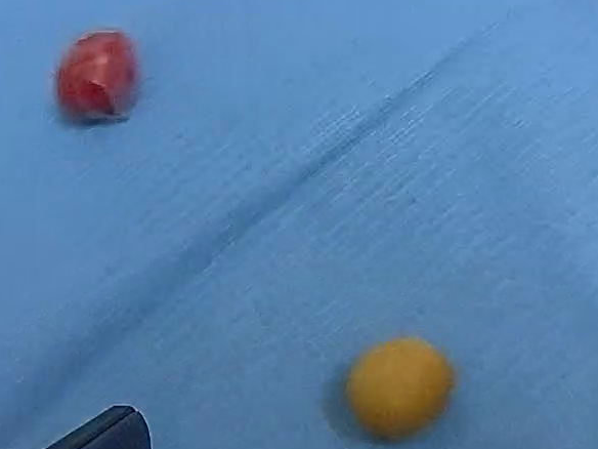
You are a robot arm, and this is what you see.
- Which of the yellow fruit at (x=400, y=388) or the brighter red fruit at (x=98, y=77) has the larger y coordinate if y increases upward in the image?
= the brighter red fruit
- Suppose the yellow fruit at (x=400, y=388) and the brighter red fruit at (x=98, y=77) swapped spots. In the image, which side of the brighter red fruit at (x=98, y=77) would the yellow fruit at (x=400, y=388) then be on: right or left?
= left
- If the yellow fruit at (x=400, y=388) had been mistakenly moved to exactly where the brighter red fruit at (x=98, y=77) is, which way would it need to go back in the image, left or right?
= right
- If the robot collected items in top-down order as shown in the photo, which of the brighter red fruit at (x=98, y=77) or the yellow fruit at (x=400, y=388) would be collected later?
= the yellow fruit
